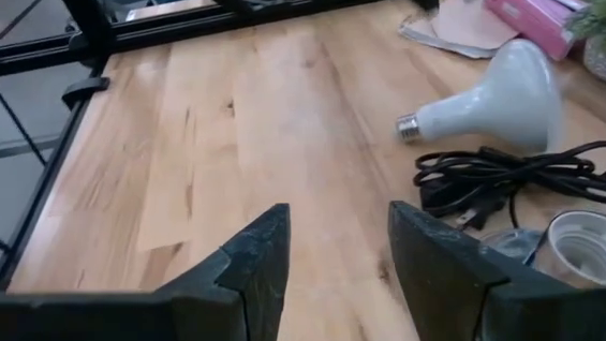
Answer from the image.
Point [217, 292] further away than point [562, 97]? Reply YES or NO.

NO.

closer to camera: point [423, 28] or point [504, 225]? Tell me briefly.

Point [504, 225] is closest.

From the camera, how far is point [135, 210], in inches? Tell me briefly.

Approximately 12.3 inches.

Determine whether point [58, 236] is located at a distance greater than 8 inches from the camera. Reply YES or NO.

YES.

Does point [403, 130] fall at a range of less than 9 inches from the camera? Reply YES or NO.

NO.

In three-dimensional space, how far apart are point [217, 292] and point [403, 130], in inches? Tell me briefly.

About 11.4 inches apart.

